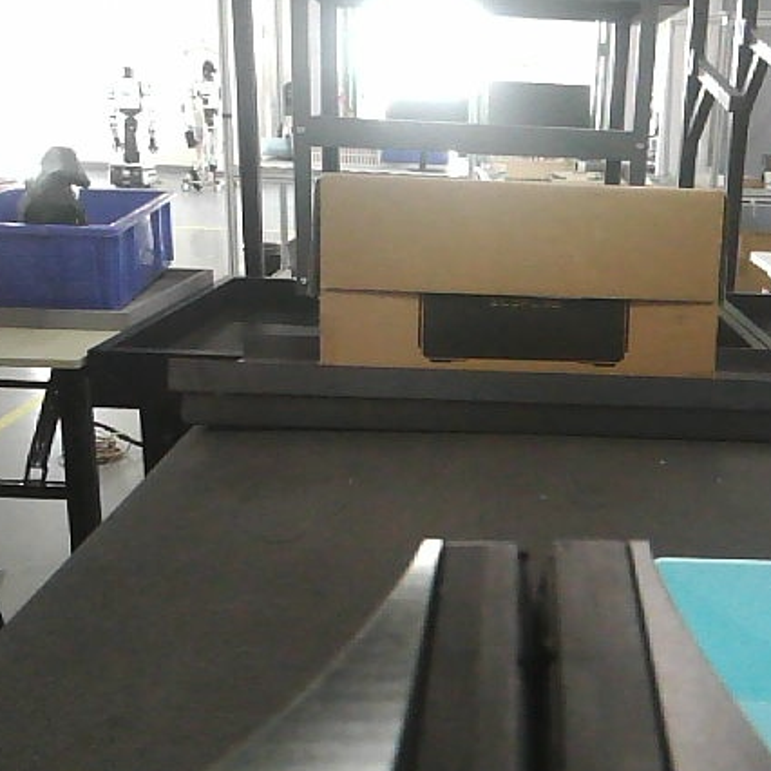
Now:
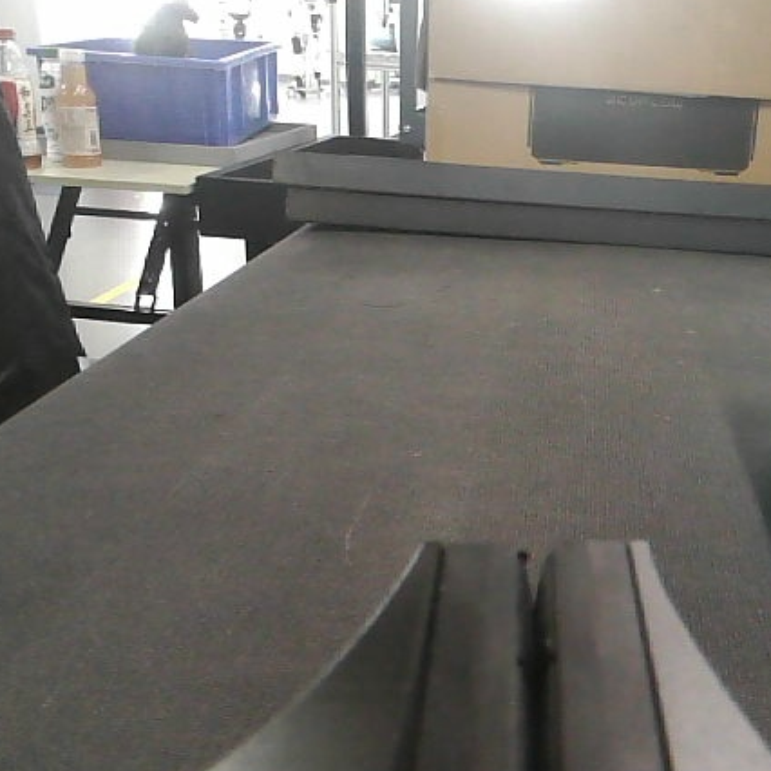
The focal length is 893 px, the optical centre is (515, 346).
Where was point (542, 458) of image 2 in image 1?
hidden
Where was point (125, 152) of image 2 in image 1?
[12, 319]
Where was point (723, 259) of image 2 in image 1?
[604, 448]
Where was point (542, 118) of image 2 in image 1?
[431, 321]
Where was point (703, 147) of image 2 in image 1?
[581, 342]
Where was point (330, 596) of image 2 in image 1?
out of view
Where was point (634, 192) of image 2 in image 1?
[519, 388]
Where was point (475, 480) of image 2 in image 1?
out of view
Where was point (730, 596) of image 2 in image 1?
out of view
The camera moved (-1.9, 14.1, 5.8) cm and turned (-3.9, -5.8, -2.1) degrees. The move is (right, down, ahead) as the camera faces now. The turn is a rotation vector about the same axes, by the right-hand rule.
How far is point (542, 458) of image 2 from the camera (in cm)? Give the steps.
Match in image 1: hidden, so can't triangulate
Depth by eye ≈ 49.7 cm
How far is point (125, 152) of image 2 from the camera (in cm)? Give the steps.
Match in image 1: (12, 319)
Lens distortion: small
Without the rotation = (12, 319) rotated by (3.9, 5.8, 2.1) degrees = (125, 245)
Parallax in y = 245 - 152 = 93 px
Pixels from centre = 245 - 346 = -101 px
Depth = (focal length * move down - pixels from centre * move ahead) / parallax = (893 * 14.1 - (-101) * 5.8) / 93 = (12591.3 - (-585.8)) / 93 = 13177.1 / 93 = 141.7 cm
